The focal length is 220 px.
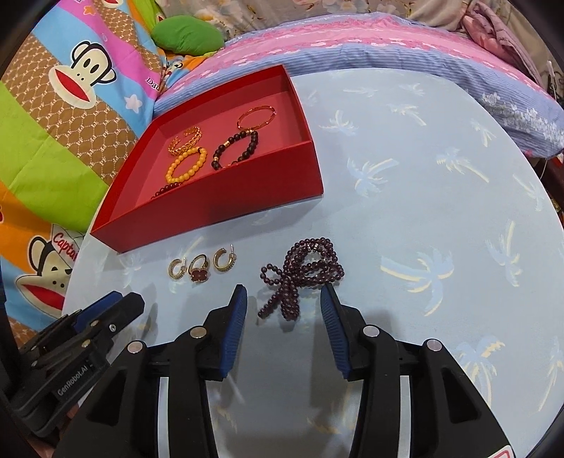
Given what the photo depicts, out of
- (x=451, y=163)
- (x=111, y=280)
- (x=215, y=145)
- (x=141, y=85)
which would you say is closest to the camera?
(x=451, y=163)

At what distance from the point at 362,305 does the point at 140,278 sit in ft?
0.65

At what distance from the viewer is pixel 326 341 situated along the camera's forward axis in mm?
113

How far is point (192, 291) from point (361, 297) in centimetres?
12.3

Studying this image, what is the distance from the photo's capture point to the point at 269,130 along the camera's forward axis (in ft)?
0.76

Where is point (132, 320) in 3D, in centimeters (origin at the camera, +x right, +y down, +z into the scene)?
(-11.2, 6.1, 12.5)

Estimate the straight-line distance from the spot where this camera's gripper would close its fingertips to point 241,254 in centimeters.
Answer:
5.0

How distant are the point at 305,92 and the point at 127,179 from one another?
0.931 ft

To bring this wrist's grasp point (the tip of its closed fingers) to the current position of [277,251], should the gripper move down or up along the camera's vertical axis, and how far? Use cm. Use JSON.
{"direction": "up", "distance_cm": 2.7}

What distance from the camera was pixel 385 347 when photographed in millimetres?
65

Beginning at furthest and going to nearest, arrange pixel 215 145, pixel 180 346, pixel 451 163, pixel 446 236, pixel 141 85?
pixel 141 85, pixel 215 145, pixel 451 163, pixel 446 236, pixel 180 346

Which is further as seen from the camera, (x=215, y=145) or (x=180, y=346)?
(x=215, y=145)

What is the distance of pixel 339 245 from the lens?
5.55 inches

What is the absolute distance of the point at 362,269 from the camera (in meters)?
0.13

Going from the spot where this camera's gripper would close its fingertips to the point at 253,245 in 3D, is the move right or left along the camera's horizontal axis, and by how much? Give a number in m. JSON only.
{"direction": "left", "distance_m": 0.023}

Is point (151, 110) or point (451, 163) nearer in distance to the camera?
point (451, 163)

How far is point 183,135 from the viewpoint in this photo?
310 millimetres

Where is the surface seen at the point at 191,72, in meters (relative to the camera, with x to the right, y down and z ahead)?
(-0.318, -0.572, 0.545)

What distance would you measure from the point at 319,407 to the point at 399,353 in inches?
2.43

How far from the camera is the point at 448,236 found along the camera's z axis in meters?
0.12

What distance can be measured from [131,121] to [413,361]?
0.60m

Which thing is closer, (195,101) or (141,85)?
(195,101)

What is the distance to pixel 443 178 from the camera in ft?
0.46

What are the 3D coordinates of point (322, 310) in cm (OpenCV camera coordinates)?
(2.2, 4.0, 11.5)

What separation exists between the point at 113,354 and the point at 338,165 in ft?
0.93

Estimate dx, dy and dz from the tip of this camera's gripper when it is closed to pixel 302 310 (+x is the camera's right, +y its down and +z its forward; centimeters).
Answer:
(1.0, 0.8, -0.3)

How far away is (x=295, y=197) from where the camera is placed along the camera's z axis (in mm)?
162
